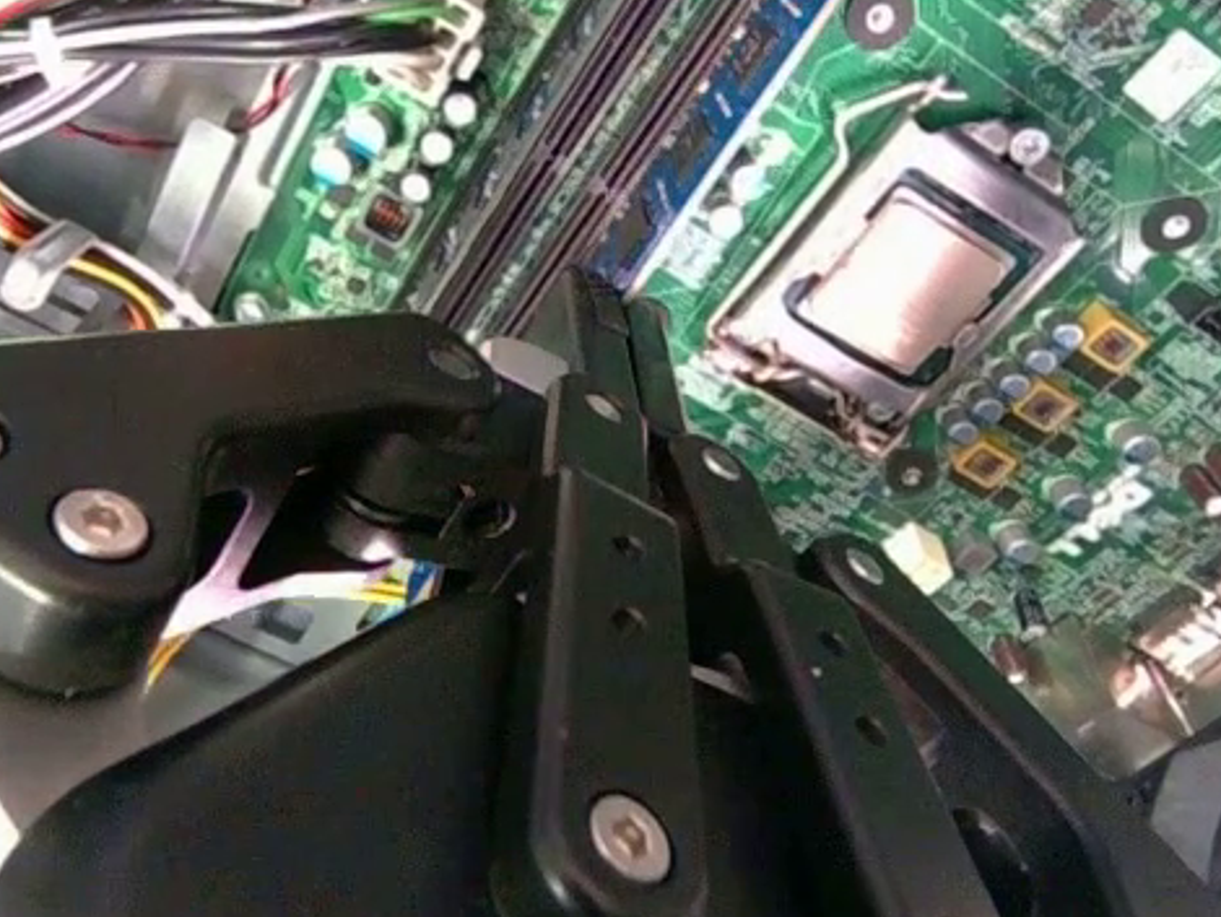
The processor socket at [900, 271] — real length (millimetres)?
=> 70
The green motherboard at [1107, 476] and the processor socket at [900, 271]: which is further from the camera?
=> green motherboard
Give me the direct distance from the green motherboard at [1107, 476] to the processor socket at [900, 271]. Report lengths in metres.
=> 0.081
